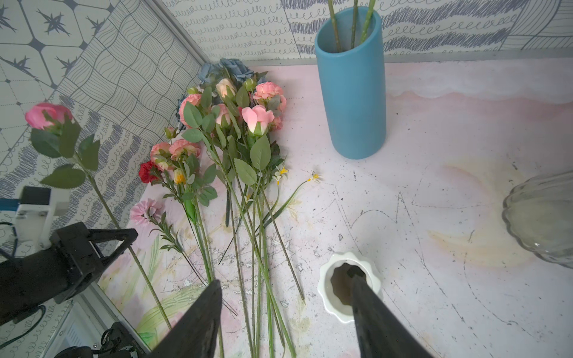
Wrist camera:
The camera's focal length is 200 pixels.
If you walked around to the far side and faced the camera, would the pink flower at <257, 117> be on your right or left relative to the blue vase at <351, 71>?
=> right
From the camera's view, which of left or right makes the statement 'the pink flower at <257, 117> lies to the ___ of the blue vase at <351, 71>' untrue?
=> right
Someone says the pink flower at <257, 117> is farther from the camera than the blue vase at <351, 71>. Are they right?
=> yes
